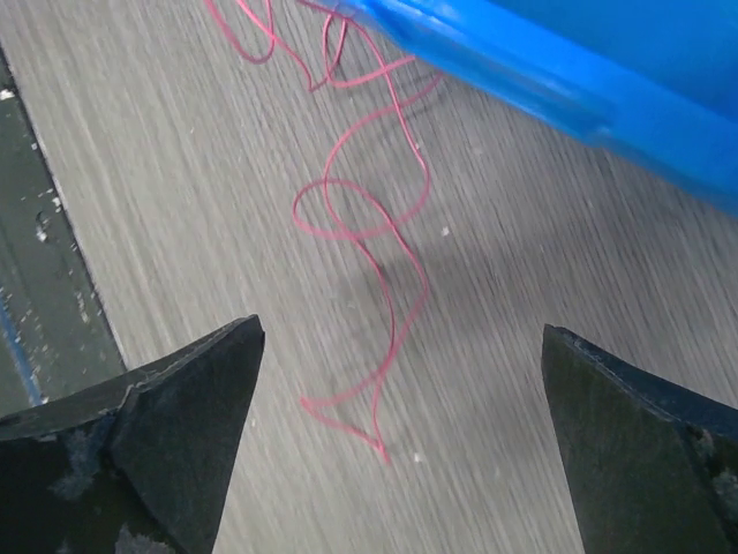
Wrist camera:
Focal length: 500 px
Can you tell how far the spot at pixel x=302, y=51 is from the camera?
A: 0.431 m
B: 0.203 m
C: 0.296 m
-> B: 0.203 m
Can you tell how far the spot at pixel x=708, y=299 is from the camera?
A: 0.355 m
B: 0.769 m
C: 0.164 m
D: 1.665 m
-> C: 0.164 m
Can you tell how far the spot at pixel x=615, y=225 is from the camera?
A: 0.171 m
B: 0.083 m
-> A: 0.171 m
Can you tell how far the spot at pixel x=241, y=397 is from the camera?
A: 0.139 m
B: 0.529 m
C: 0.272 m
-> A: 0.139 m
